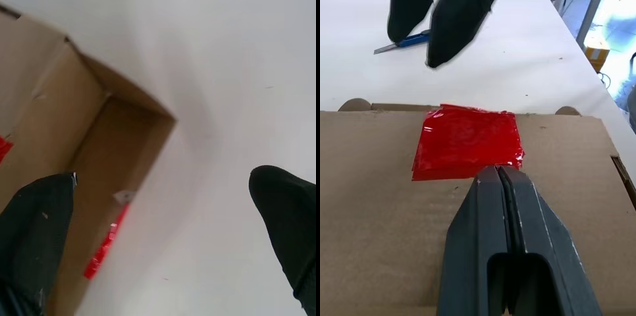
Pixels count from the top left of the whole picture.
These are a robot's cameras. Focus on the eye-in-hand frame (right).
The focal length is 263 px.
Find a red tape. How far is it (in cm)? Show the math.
Position in the image: (467, 140)
Opposite edges: (418, 143), (519, 138)
Apparent size = sqrt((519 - 418)^2 + (143 - 138)^2) = 101 px
Actual size ≈ 4.6 cm
Distance from the camera = focal length * actual size / apparent size = 263 * 4.6 / 101 = 12.0 cm
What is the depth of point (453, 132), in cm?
12.2
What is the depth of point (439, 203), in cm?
10.0
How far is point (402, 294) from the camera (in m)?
0.08
